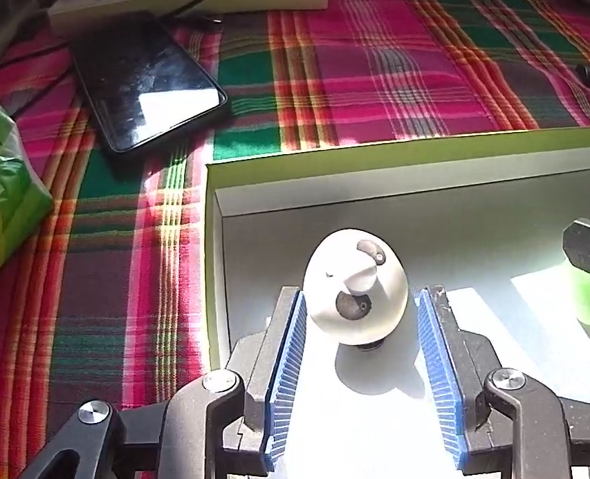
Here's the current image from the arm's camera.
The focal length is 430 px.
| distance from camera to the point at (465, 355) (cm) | 8.6 |
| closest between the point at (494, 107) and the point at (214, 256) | point at (214, 256) |
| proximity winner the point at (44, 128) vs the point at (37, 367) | point at (37, 367) |
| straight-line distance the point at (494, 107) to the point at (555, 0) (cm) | 26.2 |
